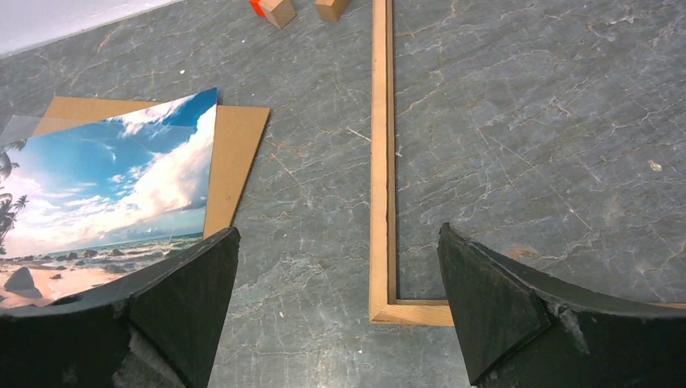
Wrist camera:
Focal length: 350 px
As seen in the photo, which lies farther from the camera: point [65, 141] or the frame rail near [379, 162]? Format: JSON
Answer:
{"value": "point [65, 141]"}
Estimate the camera's range to point [206, 246]. Measure in cm. No need to be exact. Format: JSON
Answer:
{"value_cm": 12}
How much is the distance from point [560, 293] to the frame rail near [379, 162] (cm)? No need to be exact. Format: JSON
Answer:
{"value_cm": 25}
Is the camera more than 60 centimetres away from point [180, 128]? Format: JSON
Answer:
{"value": false}
Work out which of point [578, 163] and point [560, 293] is closer to the camera. Format: JSON
Answer:
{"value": "point [560, 293]"}
Can you tell if point [601, 250] is more than 10 centimetres away from the camera? Format: JSON
Answer:
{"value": true}
